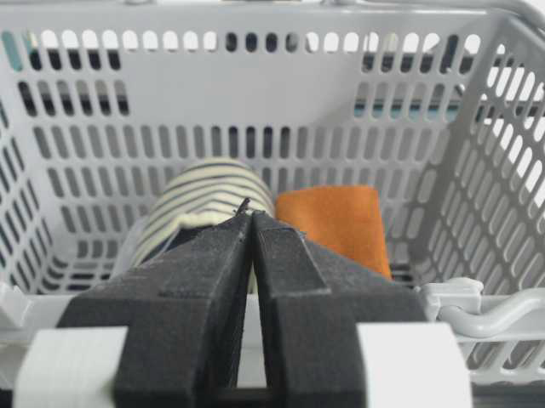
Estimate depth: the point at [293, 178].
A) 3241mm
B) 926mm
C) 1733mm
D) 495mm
D
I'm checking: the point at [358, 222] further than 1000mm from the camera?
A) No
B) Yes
A
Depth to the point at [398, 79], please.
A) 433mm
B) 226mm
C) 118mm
A
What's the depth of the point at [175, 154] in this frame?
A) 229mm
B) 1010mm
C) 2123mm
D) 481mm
D
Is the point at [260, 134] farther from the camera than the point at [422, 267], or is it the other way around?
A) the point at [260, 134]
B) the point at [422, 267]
B
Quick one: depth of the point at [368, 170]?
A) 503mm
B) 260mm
A
